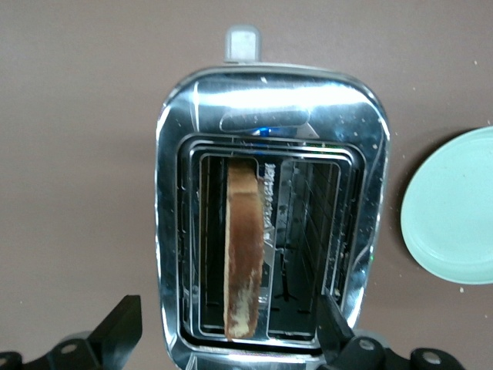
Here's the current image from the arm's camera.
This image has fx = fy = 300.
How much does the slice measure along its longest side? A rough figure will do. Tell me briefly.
Around 11 cm long.
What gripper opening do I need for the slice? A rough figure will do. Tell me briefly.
roughly 2 cm
